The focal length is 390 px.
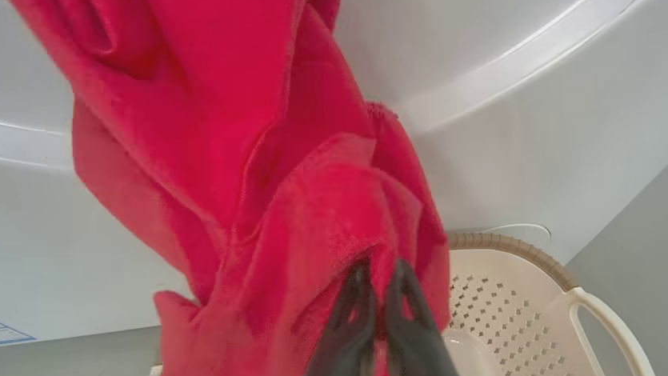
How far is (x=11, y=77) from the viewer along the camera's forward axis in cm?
19.4

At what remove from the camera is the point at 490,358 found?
0.337 m

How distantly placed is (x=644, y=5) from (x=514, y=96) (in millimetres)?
71

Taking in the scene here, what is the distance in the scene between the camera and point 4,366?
404mm

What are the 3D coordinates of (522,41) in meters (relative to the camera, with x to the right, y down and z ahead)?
(0.093, -0.073, 0.188)

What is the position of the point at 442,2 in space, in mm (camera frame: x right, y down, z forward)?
(51, -87, 186)

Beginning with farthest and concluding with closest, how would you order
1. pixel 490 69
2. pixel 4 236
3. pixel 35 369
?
pixel 35 369 → pixel 4 236 → pixel 490 69

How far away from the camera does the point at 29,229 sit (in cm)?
25.3

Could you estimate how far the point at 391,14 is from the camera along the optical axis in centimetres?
18.9

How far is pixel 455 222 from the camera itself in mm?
317

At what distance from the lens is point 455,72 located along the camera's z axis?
0.670 feet

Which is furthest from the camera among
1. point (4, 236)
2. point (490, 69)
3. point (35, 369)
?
point (35, 369)

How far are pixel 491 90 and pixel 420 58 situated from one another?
0.043 metres

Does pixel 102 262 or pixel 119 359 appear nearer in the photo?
pixel 102 262

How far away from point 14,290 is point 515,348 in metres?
0.400

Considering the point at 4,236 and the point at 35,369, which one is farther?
the point at 35,369

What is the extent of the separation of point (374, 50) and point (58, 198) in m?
0.196

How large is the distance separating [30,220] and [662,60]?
38.2 centimetres

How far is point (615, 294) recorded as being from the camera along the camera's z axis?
414 millimetres

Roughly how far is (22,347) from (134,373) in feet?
0.419

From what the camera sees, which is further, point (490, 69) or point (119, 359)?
point (119, 359)

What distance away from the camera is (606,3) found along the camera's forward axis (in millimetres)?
173

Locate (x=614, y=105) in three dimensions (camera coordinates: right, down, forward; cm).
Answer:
(17.6, -5.3, 22.8)
